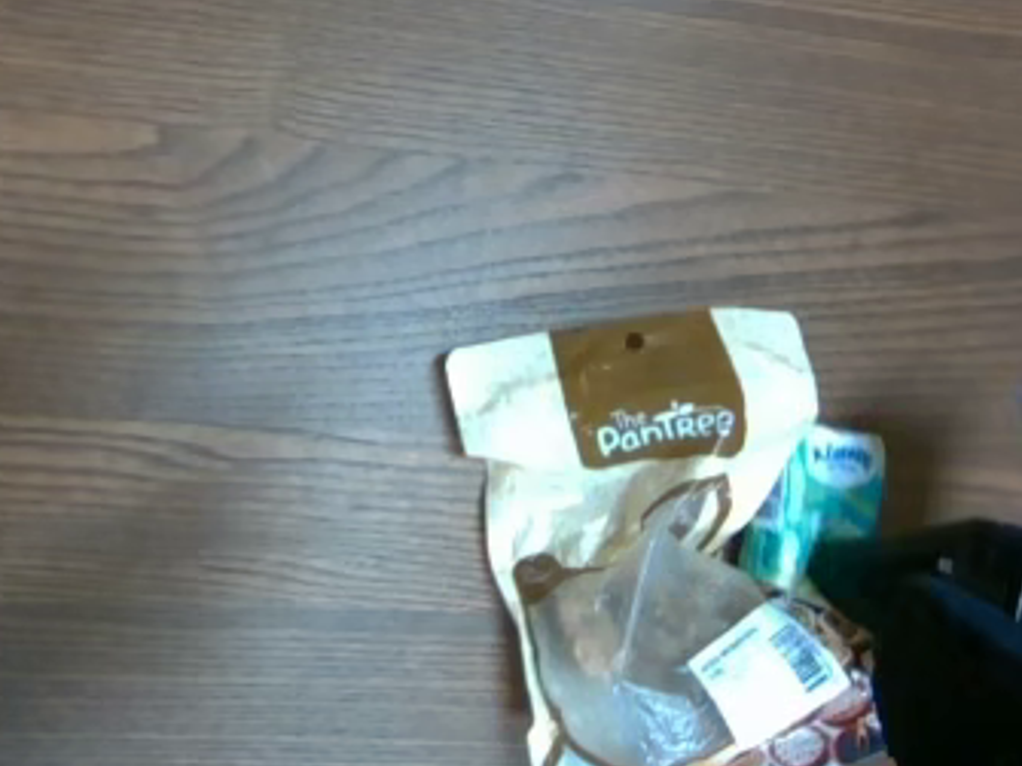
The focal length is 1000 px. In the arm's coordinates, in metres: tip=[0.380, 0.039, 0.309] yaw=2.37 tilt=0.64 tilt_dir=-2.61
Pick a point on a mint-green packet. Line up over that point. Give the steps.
Mint-green packet: at (825, 502)
Going straight down, the gripper lands at: (240, 477)
Offset right in the picture ≈ 0.242 m
Offset up in the picture ≈ -0.008 m
Picture right, in the arm's axes = (cos(yaw), sin(yaw)) = (cos(2.37), sin(2.37)) = (-0.717, 0.697)
Picture up, in the arm's axes = (-sin(yaw), cos(yaw)) = (-0.697, -0.717)
Move = offset right × picture right + offset up × picture up = 0.242 × (-0.717, 0.697) + (-0.008) × (-0.697, -0.717) = (-0.168, 0.174) m
Target = tip + move = (0.380, 0.039) + (-0.168, 0.174) = (0.212, 0.213) m
Distance to move = √((-0.168)² + 0.174²) = 0.242 m
Already lined up (within 0.02 m)? 0.242 ≥ 0.02, so no
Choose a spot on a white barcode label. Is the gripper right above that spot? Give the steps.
White barcode label: at (770, 675)
Going straight down, the gripper lands at: (240, 477)
Offset right in the picture ≈ 0.194 m
Offset up in the picture ≈ -0.069 m
Picture right, in the arm's axes = (cos(yaw), sin(yaw)) = (cos(2.37), sin(2.37)) = (-0.717, 0.697)
Picture up, in the arm's axes = (-sin(yaw), cos(yaw)) = (-0.697, -0.717)
Move = offset right × picture right + offset up × picture up = 0.194 × (-0.717, 0.697) + (-0.069) × (-0.697, -0.717) = (-0.091, 0.185) m
Target = tip + move = (0.380, 0.039) + (-0.091, 0.185) = (0.289, 0.224) m
Distance to move = √((-0.091)² + 0.185²) = 0.206 m
Lined up (within 0.02 m)? 0.206 ≥ 0.02, so no
